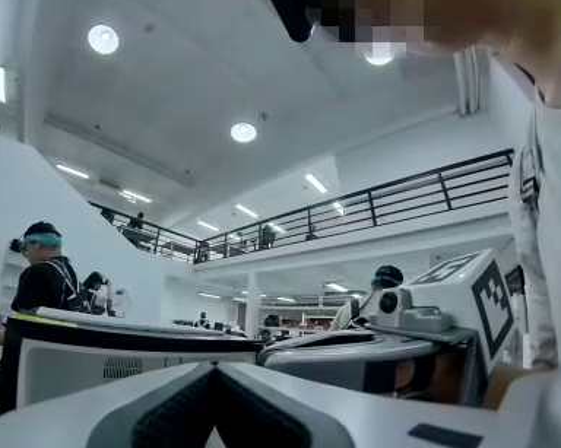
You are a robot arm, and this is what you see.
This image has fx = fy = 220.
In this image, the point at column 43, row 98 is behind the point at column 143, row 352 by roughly 2.96 metres.
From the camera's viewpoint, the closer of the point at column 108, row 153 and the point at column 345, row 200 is the point at column 345, row 200.
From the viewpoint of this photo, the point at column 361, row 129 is 5.05 metres away.
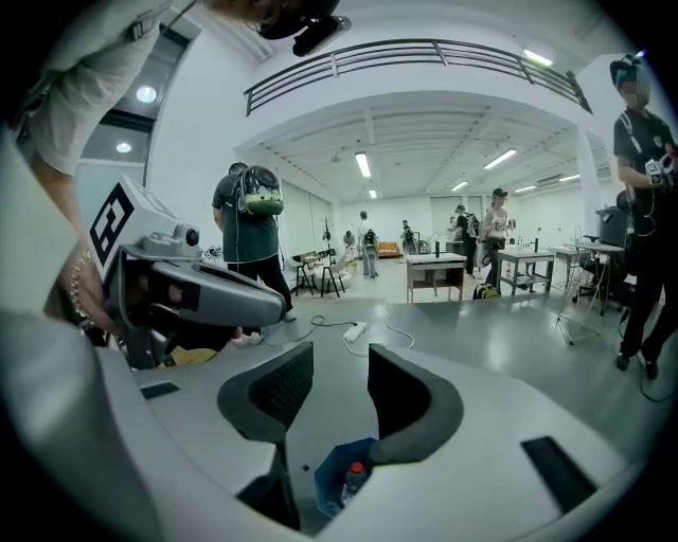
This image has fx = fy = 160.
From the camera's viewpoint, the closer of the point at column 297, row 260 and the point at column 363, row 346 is the point at column 363, row 346.
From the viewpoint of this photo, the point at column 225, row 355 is 1.05 metres away.
